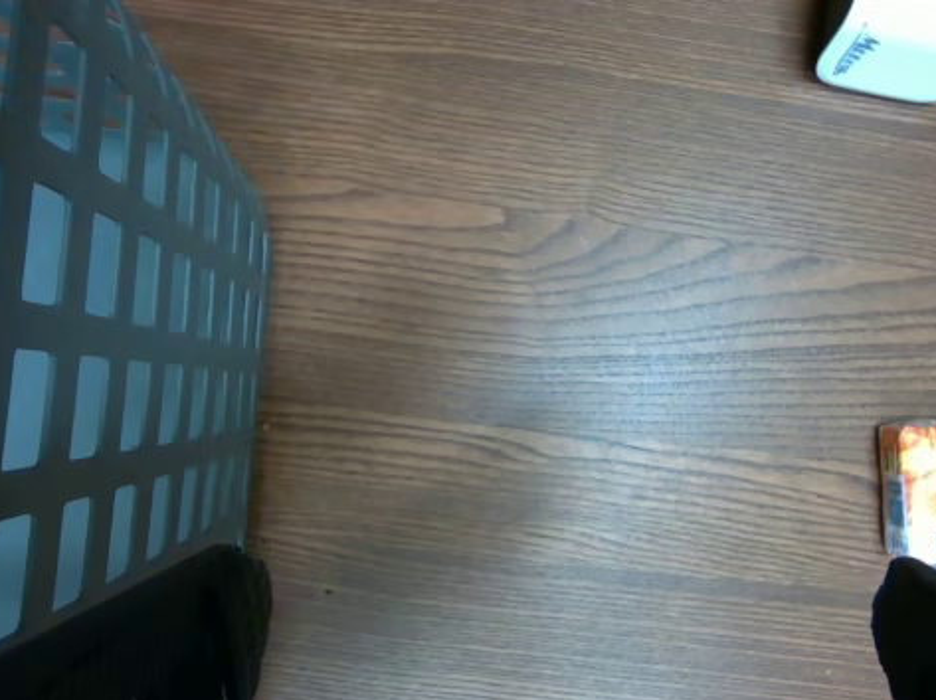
- the small orange packet offset from the jaw tips along pointing direction: 22 centimeters.
- sideways alignment to the small orange packet: 20 centimeters right.
